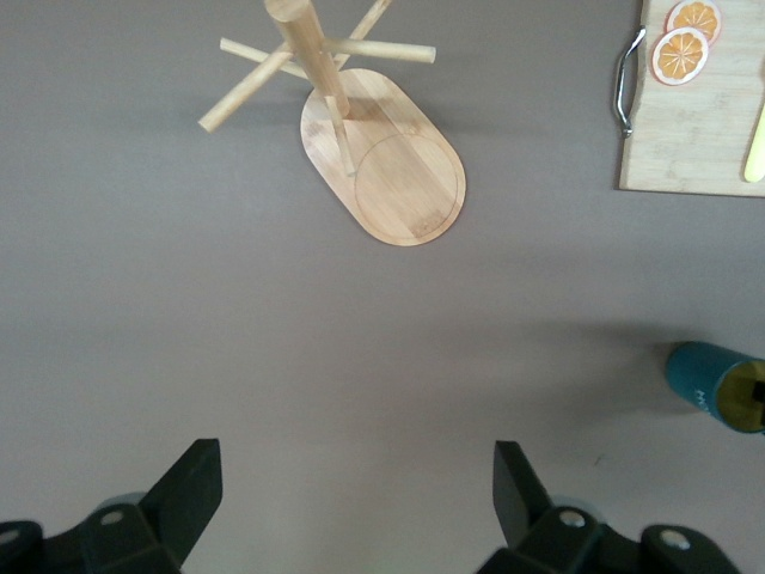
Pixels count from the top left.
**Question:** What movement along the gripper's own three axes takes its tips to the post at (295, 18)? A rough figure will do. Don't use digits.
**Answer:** left: forty millimetres, up: two hundred six millimetres, forward: one hundred eleven millimetres

